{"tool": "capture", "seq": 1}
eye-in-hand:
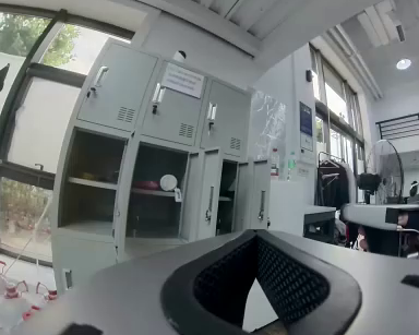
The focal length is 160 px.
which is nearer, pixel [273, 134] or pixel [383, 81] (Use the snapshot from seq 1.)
Looks like pixel [273, 134].
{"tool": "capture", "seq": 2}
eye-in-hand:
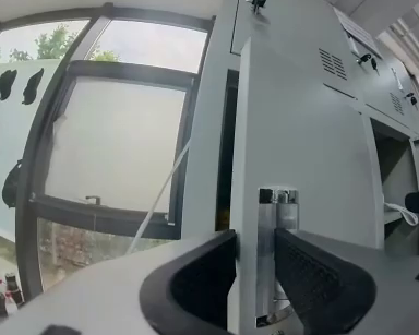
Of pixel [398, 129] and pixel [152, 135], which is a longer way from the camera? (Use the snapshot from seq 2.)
It's pixel [152, 135].
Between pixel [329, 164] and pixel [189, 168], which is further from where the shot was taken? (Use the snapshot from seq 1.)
My answer is pixel [329, 164].
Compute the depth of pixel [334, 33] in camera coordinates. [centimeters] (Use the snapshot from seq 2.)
It's about 26 centimetres away.
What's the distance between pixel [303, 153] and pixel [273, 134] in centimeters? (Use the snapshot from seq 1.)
Approximately 103 centimetres.
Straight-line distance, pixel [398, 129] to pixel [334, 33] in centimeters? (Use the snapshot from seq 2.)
approx 30 centimetres
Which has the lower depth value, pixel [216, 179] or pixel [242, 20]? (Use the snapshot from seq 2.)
Pixel [216, 179], it seems.
